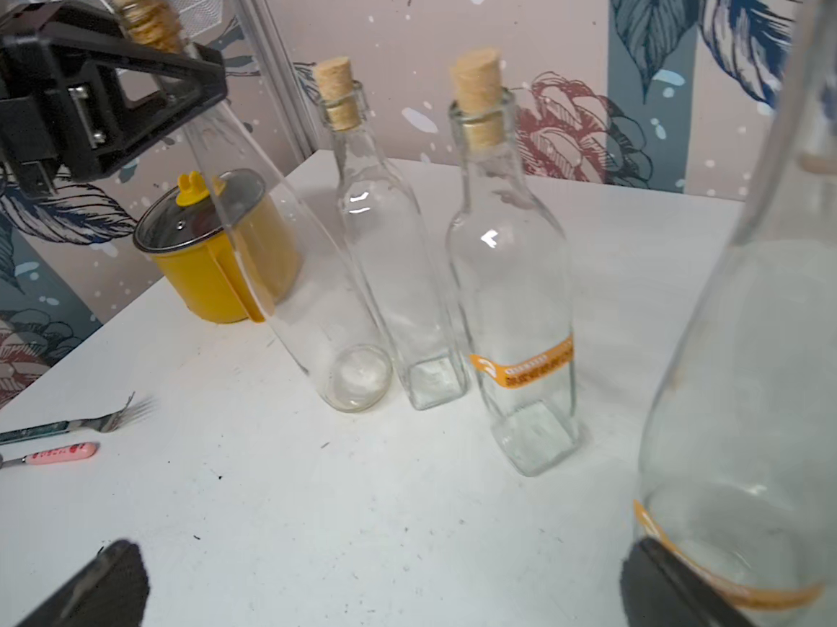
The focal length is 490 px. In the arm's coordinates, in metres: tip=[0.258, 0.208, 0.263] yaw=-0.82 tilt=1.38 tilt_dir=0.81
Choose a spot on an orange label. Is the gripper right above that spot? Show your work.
Orange label: pixel (528, 364)
Spot straight below the gripper: below the image
Offset right in the image ≈ 0.048 m
Offset up in the image ≈ 0.155 m
Image right, in the arm's axes = (cos(yaw), sin(yaw)) = (cos(-0.82), sin(-0.82)) = (0.682, -0.731)
Image up, in the arm's axes = (-sin(yaw), cos(yaw)) = (0.731, 0.682)
Move = offset right × image right + offset up × image up = 0.048 × (0.682, -0.731) + 0.155 × (0.731, 0.682) = (0.146, 0.071) m
Target = tip + move = (0.258, 0.208) + (0.146, 0.071) = (0.404, 0.279) m
Distance to move = √(0.146² + 0.071²) = 0.162 m
Lined up (within 0.02 m)? 0.162 ≥ 0.02, so no
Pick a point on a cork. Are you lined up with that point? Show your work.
Cork: pixel (145, 14)
Spot straight below the gripper: below the image
Offset right in the image ≈ -0.100 m
Offset up in the image ≈ 0.218 m
Image right, in the arm's axes = (cos(yaw), sin(yaw)) = (cos(-0.82), sin(-0.82)) = (0.682, -0.731)
Image up, in the arm's axes = (-sin(yaw), cos(yaw)) = (0.731, 0.682)
Move = offset right × image right + offset up × image up = -0.100 × (0.682, -0.731) + 0.218 × (0.731, 0.682) = (0.091, 0.222) m
Target = tip + move = (0.258, 0.208) + (0.091, 0.222) = (0.349, 0.430) m
Distance to move = √(0.091² + 0.222²) = 0.240 m
Lined up (within 0.02 m)? 0.240 ≥ 0.02, so no
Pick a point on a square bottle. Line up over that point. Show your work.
Square bottle: pixel (512, 278)
Spot straight below the gripper: below the image
Offset right in the image ≈ 0.046 m
Offset up in the image ≈ 0.155 m
Image right, in the arm's axes = (cos(yaw), sin(yaw)) = (cos(-0.82), sin(-0.82)) = (0.682, -0.731)
Image up, in the arm's axes = (-sin(yaw), cos(yaw)) = (0.731, 0.682)
Move = offset right × image right + offset up × image up = 0.046 × (0.682, -0.731) + 0.155 × (0.731, 0.682) = (0.145, 0.072) m
Target = tip + move = (0.258, 0.208) + (0.145, 0.072) = (0.403, 0.280) m
Distance to move = √(0.145² + 0.072²) = 0.162 m
Lined up already (within 0.02 m)? 0.162 ≥ 0.02, so no
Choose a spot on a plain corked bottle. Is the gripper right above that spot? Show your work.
Plain corked bottle: pixel (392, 264)
Spot straight below the gripper: below the image
Offset right in the image ≈ -0.024 m
Offset up in the image ≈ 0.229 m
Image right, in the arm's axes = (cos(yaw), sin(yaw)) = (cos(-0.82), sin(-0.82)) = (0.682, -0.731)
Image up, in the arm's axes = (-sin(yaw), cos(yaw)) = (0.731, 0.682)
Move = offset right × image right + offset up × image up = -0.024 × (0.682, -0.731) + 0.229 × (0.731, 0.682) = (0.151, 0.174) m
Target = tip + move = (0.258, 0.208) + (0.151, 0.174) = (0.409, 0.382) m
Distance to move = √(0.151² + 0.174²) = 0.230 m
Lined up (within 0.02 m)? 0.230 ≥ 0.02, so no
